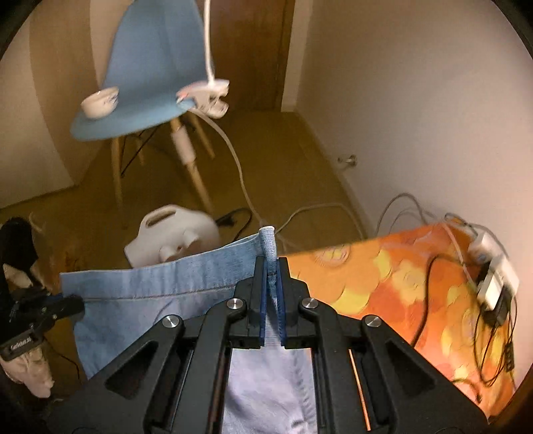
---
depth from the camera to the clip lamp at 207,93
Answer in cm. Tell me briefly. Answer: Approximately 33.3 cm.
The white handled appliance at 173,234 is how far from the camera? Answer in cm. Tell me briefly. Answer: Somewhere near 38.9 cm.
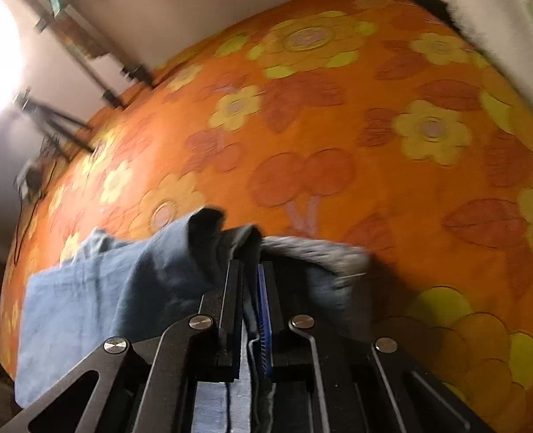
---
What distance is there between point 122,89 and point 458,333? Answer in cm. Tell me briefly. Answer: Around 67.9 cm, point to point.
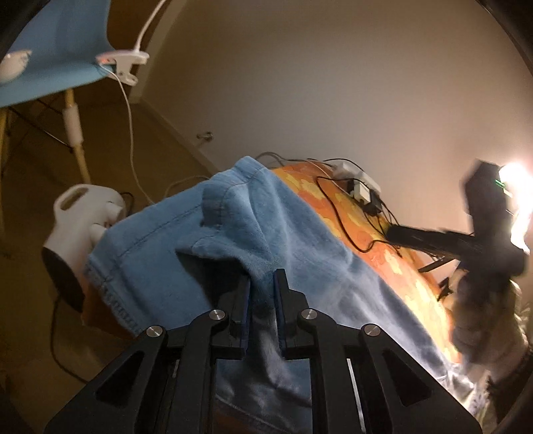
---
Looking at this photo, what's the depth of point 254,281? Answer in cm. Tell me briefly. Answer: Estimated at 11.3 cm.
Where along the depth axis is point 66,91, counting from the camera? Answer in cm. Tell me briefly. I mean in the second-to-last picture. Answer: Approximately 45.8 cm.
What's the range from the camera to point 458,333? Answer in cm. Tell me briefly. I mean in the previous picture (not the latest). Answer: Close to 12.2 cm.
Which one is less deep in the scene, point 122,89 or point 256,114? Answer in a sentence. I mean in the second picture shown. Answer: The closer one is point 256,114.
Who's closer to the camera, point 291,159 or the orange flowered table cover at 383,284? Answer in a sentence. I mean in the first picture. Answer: Pretty sure it's the orange flowered table cover at 383,284.
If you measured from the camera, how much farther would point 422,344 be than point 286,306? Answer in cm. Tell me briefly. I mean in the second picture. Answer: Close to 4.0 cm.
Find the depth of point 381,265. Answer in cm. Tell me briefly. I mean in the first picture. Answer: 23.0 cm.
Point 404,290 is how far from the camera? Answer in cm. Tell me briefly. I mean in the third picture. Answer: Looks like 29.4 cm.
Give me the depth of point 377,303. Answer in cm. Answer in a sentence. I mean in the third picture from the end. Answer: That's 19.5 cm.
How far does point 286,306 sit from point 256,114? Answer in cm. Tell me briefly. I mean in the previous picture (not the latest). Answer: Close to 22.5 cm.
